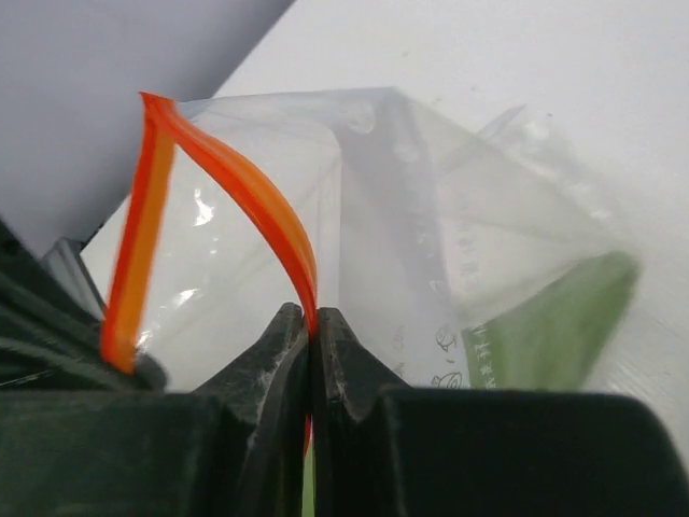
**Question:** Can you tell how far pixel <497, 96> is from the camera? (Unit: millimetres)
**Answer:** Maybe 433 mm.

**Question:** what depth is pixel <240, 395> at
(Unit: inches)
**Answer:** That's 2.9 in.

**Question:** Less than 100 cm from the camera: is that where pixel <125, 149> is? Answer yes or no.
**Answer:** Yes

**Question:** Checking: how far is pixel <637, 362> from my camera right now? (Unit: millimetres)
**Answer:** Depth: 331 mm.

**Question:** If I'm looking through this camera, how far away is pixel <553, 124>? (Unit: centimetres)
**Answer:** That's 40.4 cm.

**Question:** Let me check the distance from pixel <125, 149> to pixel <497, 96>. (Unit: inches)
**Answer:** approx 18.5 in

